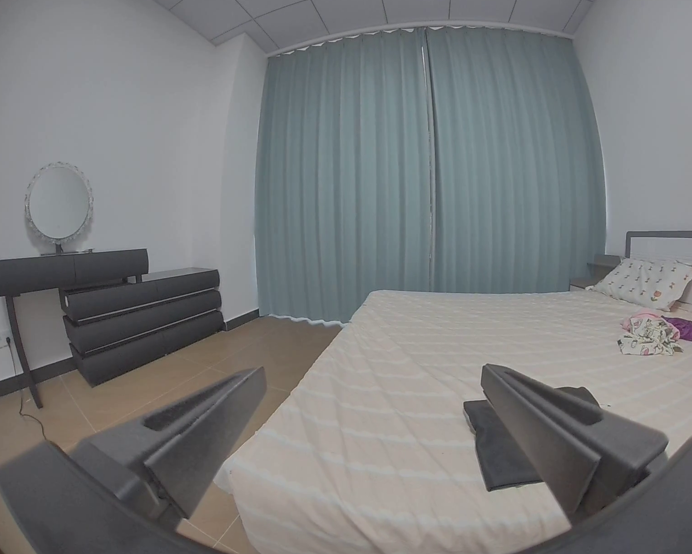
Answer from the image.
The surface at (491, 432) and the surface at (481, 270) sit about 1.65 metres from each other.
Depth comparison of the surface at (365, 278) and the surface at (491, 432): the farther is the surface at (365, 278).
The distance from the camera to the surface at (511, 296) is 1.32 metres.
The depth of the surface at (438, 139) is 1.65 metres.
